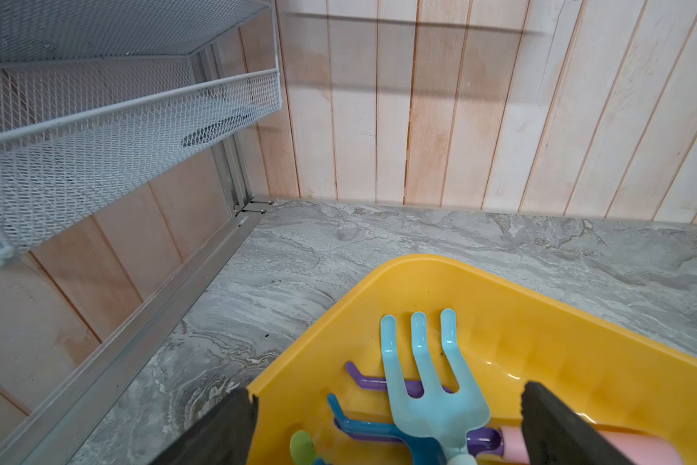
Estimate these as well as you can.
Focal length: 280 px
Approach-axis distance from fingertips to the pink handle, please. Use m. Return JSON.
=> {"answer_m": 0.030}
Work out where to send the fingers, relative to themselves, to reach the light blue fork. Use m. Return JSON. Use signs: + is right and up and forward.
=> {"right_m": 0.035, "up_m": -0.089, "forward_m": 0.049}
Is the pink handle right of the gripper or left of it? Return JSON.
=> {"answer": "right"}
